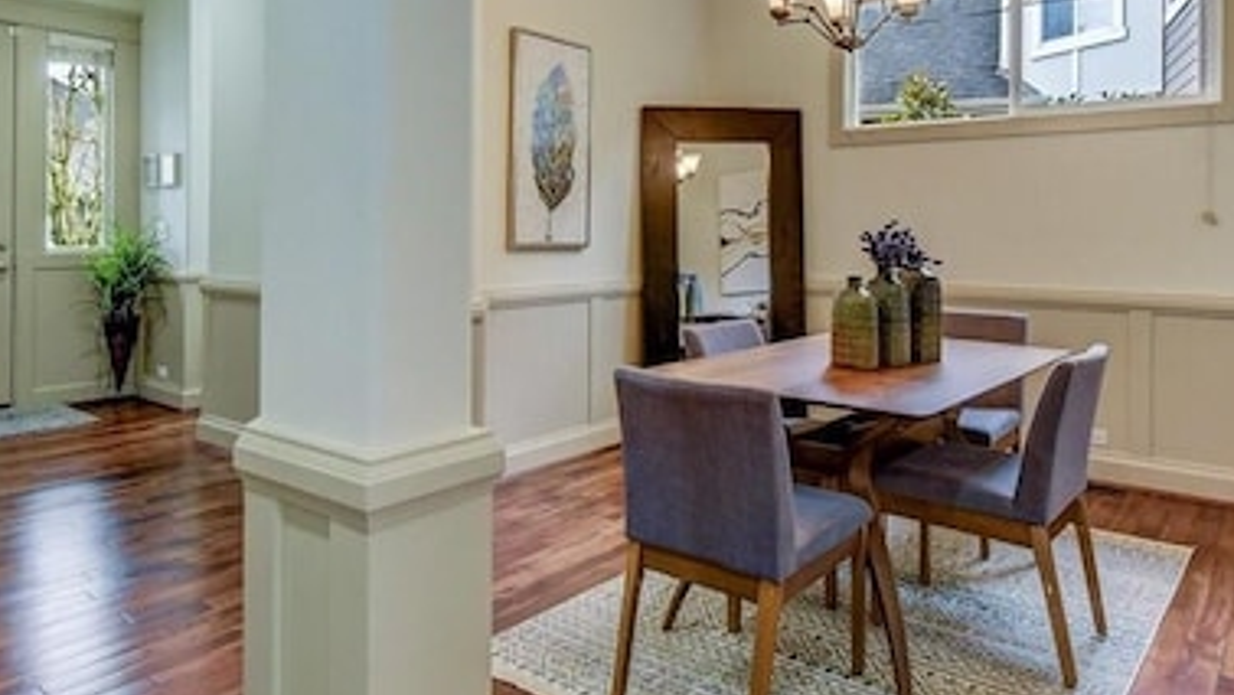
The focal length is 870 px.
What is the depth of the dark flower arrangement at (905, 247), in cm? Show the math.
Edges: (867, 258), (941, 258)
Real span: about 24.7 cm
Span in pixels = 941 - 867 = 74 px
Depth = focal length * real span / span in pixels = 870 * 24.7 / 74 = 290.4 cm
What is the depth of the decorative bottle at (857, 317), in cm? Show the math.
Edges: (855, 275), (855, 370)
Real span: about 30.5 cm
Span in pixels = 370 - 275 = 95 px
Depth = focal length * real span / span in pixels = 870 * 30.5 / 95 = 279.3 cm
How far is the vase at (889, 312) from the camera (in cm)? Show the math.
Edges: (886, 268), (900, 368)
Real span: about 32.2 cm
Span in pixels = sqrt((900 - 886)^2 + (368 - 268)^2) = 101 px
Depth = focal length * real span / span in pixels = 870 * 32.2 / 101 = 277.4 cm
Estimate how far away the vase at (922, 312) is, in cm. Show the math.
Edges: (923, 271), (928, 364)
Real span: about 30.6 cm
Span in pixels = sqrt((928 - 923)^2 + (364 - 271)^2) = 93 px
Depth = focal length * real span / span in pixels = 870 * 30.6 / 93 = 286.3 cm
